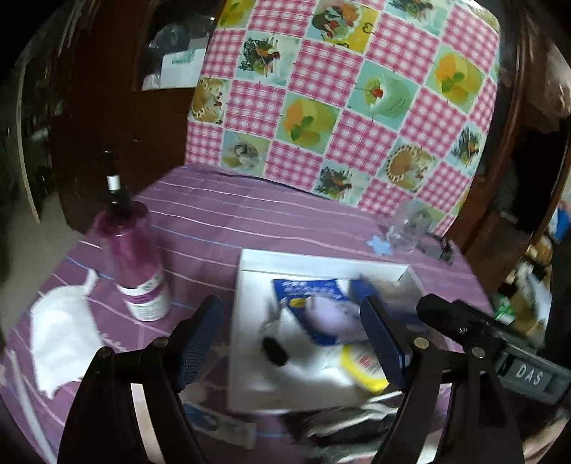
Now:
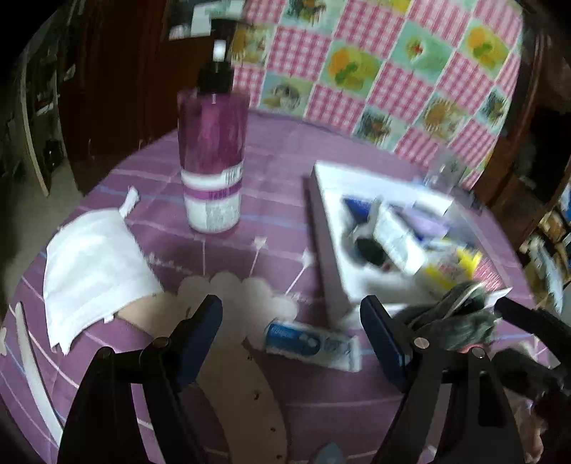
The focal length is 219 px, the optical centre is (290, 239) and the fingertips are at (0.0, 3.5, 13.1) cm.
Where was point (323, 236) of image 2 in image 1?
[232, 334]
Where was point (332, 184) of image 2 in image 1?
[261, 267]
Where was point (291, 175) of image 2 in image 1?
[230, 254]
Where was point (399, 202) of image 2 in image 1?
[342, 276]
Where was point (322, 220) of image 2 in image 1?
[233, 318]
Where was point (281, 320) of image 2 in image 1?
[192, 401]
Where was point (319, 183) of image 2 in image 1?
[240, 275]
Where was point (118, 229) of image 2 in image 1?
[81, 308]
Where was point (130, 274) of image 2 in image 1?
[88, 350]
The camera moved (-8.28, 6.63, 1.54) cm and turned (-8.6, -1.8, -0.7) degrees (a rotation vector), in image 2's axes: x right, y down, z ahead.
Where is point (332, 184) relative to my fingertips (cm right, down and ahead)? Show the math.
Same point in image 1: (261, 267)
Lens distortion: small
Corrected for the turn = (261, 267) rotated by (8.6, 1.8, 0.7) degrees = (268, 234)
Parallax in x = 268 - 332 = -64 px
Pixels from centre = 268 - 290 = -22 px
Depth = (focal length * move right - pixels from centre * move ahead) / parallax = (219 * (-8.28) - (-22) * 1.54) / (-64) = (-1813.32 - (-33.88)) / (-64) = -1779.44 / (-64) = 27.8 cm
Right of the camera ~ 5.5 cm
Down from the camera ~ -7.3 cm
Offset = (right, down, depth) - fingertips = (5.5, -7.3, 27.8) - (0.0, 3.5, 13.1) = (5.5, -10.8, 14.7) cm
Between the fingers? no
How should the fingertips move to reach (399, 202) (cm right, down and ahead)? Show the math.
Same point in image 1: (342, 276)
Lens distortion: too large to triangulate
Depth ~ 30.9 cm
Right of the camera ~ 17.1 cm
Down from the camera ~ -5.9 cm
Offset = (right, down, depth) - fingertips = (17.1, -5.9, 30.9) - (0.0, 3.5, 13.1) = (17.1, -9.4, 17.8) cm
Between the fingers? no
